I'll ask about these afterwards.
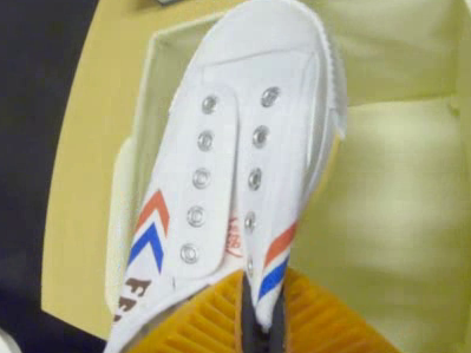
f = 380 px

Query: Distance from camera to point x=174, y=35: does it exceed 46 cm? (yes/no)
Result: no
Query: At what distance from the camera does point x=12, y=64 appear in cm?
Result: 68.8
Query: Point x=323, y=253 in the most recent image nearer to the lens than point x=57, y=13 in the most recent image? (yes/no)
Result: yes
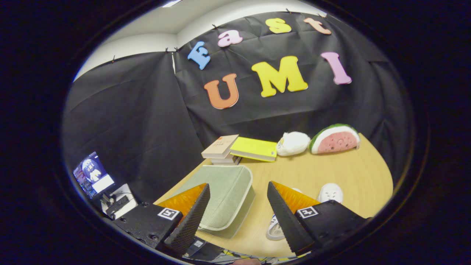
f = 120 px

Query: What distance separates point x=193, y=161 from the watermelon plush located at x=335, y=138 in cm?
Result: 115.8
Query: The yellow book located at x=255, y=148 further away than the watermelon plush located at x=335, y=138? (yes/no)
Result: yes
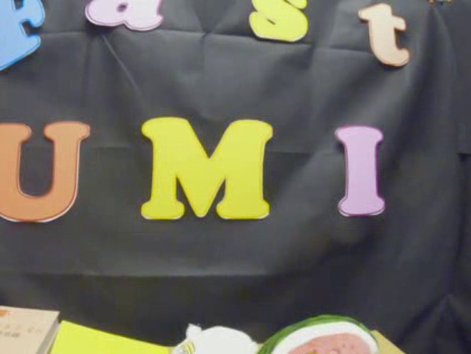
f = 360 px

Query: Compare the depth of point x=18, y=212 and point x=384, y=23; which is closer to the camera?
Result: point x=18, y=212
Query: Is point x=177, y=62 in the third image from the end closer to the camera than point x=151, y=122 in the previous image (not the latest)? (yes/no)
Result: yes
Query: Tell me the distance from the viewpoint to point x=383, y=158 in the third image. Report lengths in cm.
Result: 105.8
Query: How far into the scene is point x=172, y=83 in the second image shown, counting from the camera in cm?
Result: 95.3
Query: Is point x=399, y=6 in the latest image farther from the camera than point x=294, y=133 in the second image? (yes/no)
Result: yes
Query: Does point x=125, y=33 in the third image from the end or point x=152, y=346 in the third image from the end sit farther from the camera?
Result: point x=125, y=33 in the third image from the end
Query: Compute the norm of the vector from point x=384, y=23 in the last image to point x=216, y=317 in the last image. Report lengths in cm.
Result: 121.3
